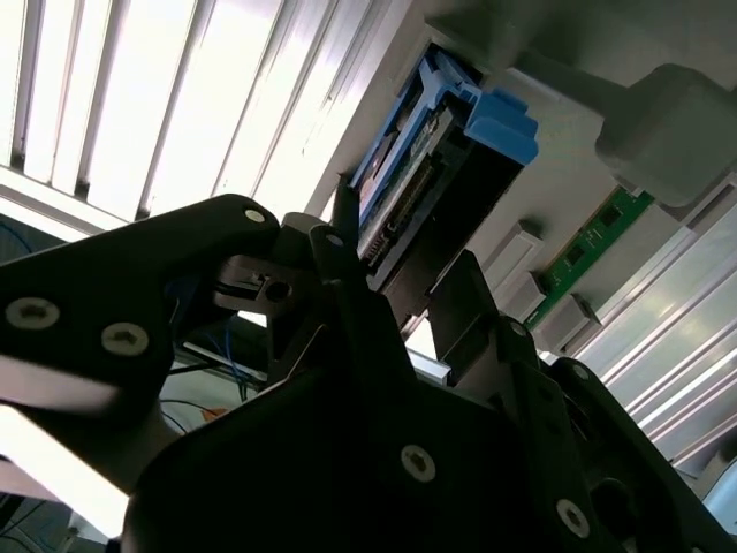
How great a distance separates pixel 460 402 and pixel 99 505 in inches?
2.40

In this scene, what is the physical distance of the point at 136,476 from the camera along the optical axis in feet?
0.200

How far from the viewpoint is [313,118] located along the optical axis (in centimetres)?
25.8

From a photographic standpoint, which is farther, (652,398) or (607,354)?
(652,398)

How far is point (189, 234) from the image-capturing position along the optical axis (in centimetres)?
9.2

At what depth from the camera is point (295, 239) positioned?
0.385ft

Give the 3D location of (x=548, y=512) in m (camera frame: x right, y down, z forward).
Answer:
(0.027, 0.036, 0.068)

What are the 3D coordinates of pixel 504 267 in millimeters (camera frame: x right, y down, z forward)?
(86, -4, 284)

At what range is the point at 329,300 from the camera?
9.6 centimetres

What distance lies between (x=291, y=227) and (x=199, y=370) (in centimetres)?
127.0

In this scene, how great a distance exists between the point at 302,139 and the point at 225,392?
1.196m

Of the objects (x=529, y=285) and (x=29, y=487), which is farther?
(x=529, y=285)

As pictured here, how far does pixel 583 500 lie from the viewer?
0.073m

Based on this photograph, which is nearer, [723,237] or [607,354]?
[723,237]

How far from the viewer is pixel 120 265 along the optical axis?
0.077 meters

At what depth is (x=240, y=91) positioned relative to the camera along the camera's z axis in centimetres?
25.2

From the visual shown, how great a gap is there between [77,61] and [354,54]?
152mm

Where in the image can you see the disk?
(433,173)
